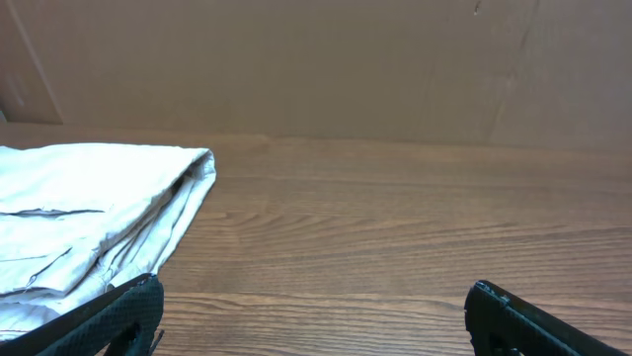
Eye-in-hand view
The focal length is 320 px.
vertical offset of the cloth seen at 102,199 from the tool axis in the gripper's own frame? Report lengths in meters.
0.093 meters down
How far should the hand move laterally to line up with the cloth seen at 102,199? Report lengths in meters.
0.224 meters left
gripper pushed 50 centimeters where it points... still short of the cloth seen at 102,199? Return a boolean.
False
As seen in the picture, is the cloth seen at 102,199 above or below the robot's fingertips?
Above
